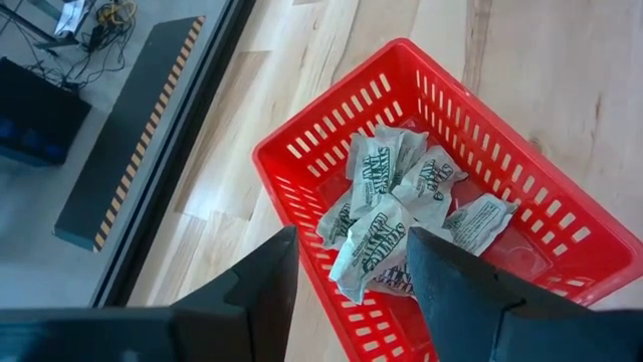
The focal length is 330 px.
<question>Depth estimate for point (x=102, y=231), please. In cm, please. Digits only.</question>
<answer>165.8</answer>
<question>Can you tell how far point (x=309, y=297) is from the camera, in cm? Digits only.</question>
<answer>21.0</answer>
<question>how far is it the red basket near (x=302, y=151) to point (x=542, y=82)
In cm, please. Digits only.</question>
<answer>15.3</answer>
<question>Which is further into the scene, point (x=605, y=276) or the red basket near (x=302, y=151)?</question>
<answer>red basket near (x=302, y=151)</answer>
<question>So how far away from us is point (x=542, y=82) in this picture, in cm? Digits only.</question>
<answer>19.7</answer>
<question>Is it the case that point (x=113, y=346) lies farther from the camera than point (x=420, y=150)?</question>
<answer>No.</answer>
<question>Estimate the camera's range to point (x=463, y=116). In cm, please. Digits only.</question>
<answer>16.3</answer>
